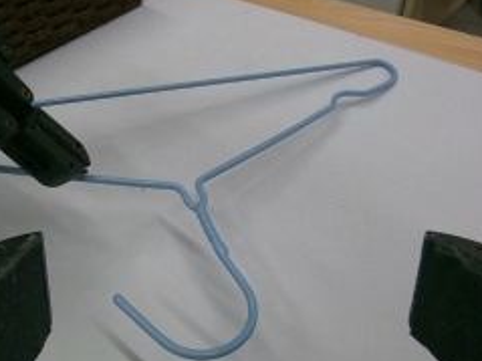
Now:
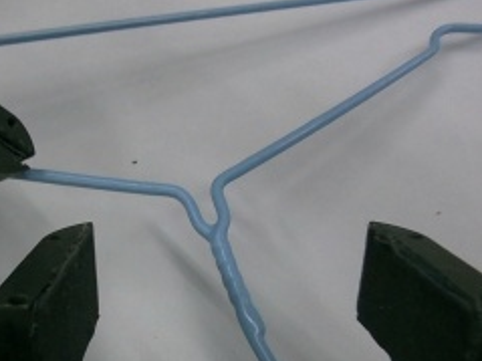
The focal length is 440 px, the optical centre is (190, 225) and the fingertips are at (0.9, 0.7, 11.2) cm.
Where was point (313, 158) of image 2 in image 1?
[259, 172]
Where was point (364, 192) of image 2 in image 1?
[292, 194]
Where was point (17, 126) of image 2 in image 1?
[81, 147]
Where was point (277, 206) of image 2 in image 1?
[236, 204]
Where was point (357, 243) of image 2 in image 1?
[290, 224]
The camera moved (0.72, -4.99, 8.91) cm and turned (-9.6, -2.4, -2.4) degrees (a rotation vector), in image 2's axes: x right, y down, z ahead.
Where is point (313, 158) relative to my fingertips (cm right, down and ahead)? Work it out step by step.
Match in image 1: (259, 172)
Lens distortion: small
With the camera's turn undone = (259, 172) rotated by (9.6, 2.4, 2.4) degrees = (285, 98)
Shift in y = 98 - 158 = -60 px
Pixels from centre = 98 - 225 = -127 px
Depth = (focal length · move down - pixels from centre · move ahead) / shift = (440 · (-4.99) - (-127) · 8.91) / (-60) = (-2195.6 - (-1131.57)) / (-60) = -1064.03 / (-60) = 17.7 cm
Right of the camera = (x - centre x) · depth / focal length = (313 - 190) · 17.7 / 440 = 4.9 cm
Down from the camera = (y - centre y) · depth / focal length = (158 - 225) · 17.7 / 440 = -2.7 cm
From the fingertips = (right, down, depth) - fingertips = (4.9, -2.7, 17.7) - (0.9, 0.7, 11.2) = (4.0, -3.4, 6.5) cm
Would the fingertips close on that exact spot? no
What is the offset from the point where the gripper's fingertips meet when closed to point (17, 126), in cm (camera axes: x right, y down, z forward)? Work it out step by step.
Match in image 1: (81, 147)
Lens distortion: small
With the camera's turn undone = (81, 147) rotated by (9.6, 2.4, 2.4) degrees = (101, 65)
Shift in x = 101 - 17 = 84 px
Pixels from centre = 101 - 190 = -89 px
Depth = (focal length · move right - pixels from centre · move ahead) / shift = (440 · 0.72 - (-89) · 8.91) / 84 = (316.8 - (-792.99)) / 84 = 1109.79 / 84 = 13.2 cm
Right of the camera = (x - centre x) · depth / focal length = (17 - 190) · 13.2 / 440 = -5.2 cm
Down from the camera = (y - centre y) · depth / focal length = (126 - 225) · 13.2 / 440 = -3.0 cm
From the fingertips = (right, down, depth) - fingertips = (-5.2, -3.0, 13.2) - (0.9, 0.7, 11.2) = (-6.1, -3.7, 2.0) cm
Would the fingertips close on that exact spot? no
